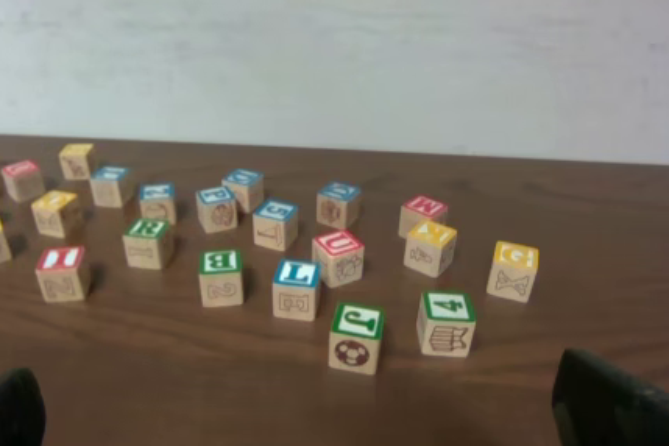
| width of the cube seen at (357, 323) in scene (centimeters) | 3 |
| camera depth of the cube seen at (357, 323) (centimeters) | 31 |
